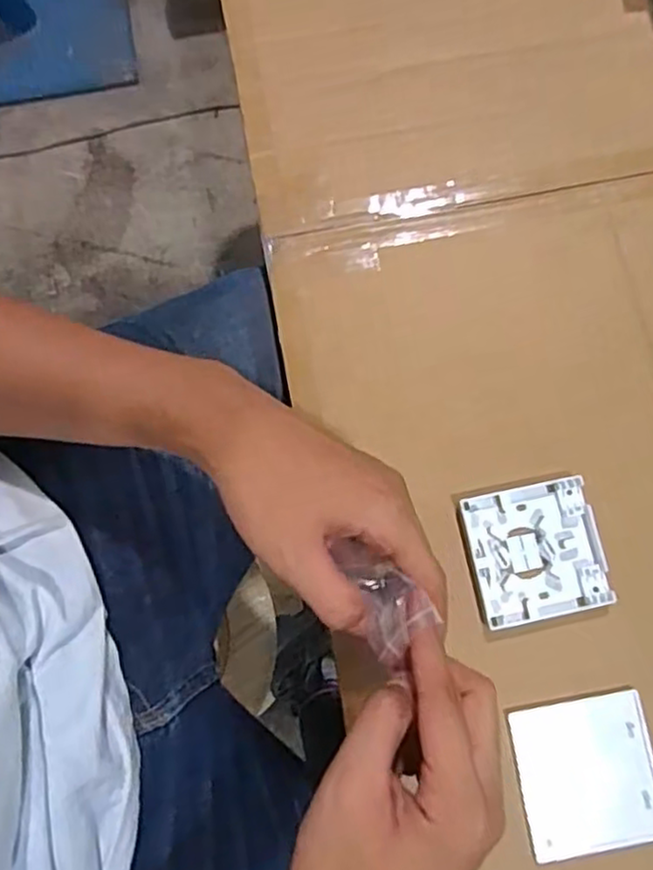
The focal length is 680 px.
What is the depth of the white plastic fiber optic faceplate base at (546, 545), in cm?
46.5
